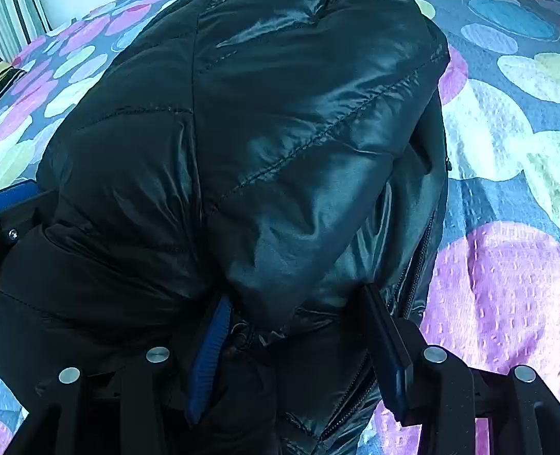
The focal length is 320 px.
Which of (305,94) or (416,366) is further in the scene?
(305,94)

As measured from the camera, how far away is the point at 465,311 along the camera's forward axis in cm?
12.6

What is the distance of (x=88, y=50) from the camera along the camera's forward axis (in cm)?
47.3

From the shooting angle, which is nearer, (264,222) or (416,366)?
(416,366)

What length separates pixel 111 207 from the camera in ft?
0.33

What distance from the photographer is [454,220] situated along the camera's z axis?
6.09 inches

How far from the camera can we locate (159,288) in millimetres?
103

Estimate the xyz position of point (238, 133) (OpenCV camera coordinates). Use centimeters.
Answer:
(-1.4, -3.1, 10.0)

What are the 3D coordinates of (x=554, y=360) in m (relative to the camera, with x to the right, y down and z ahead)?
(0.129, 0.066, 0.098)

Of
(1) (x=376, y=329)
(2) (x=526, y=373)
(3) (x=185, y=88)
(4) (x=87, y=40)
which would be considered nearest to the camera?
(2) (x=526, y=373)

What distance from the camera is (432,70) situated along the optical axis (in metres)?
0.11

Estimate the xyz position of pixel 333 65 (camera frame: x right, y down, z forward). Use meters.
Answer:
(0.018, -0.057, 0.099)

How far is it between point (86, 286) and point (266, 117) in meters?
0.09

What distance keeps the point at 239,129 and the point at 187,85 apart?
33 mm

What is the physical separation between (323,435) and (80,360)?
0.09 meters

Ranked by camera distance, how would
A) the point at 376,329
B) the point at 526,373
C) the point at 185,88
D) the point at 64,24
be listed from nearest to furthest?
the point at 526,373
the point at 376,329
the point at 185,88
the point at 64,24

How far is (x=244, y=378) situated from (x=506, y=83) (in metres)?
0.31

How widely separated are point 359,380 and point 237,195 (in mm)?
76

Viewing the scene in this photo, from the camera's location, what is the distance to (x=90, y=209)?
0.336 feet

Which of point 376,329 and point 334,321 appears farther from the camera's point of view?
point 334,321

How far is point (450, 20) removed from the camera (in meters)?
0.29

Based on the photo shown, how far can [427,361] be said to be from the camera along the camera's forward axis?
69 millimetres

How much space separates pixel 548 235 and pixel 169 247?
0.20m
